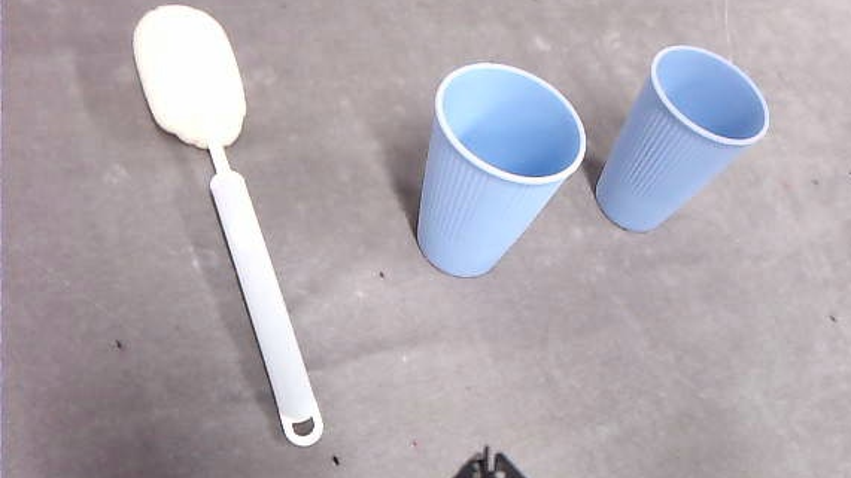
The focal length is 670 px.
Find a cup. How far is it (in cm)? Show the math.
Location: (508, 139)
Opposite edges: (489, 270), (517, 69)
Span in the image = √((517 - 489)² + (270 - 69)²) = 203 px
Actual span ≈ 11.7 cm
Distance = focal length · actual span / span in the image = 670 · 11.7 / 203 = 38.6 cm
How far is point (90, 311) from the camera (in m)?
0.346
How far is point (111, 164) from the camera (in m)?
0.392
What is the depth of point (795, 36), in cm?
71.0
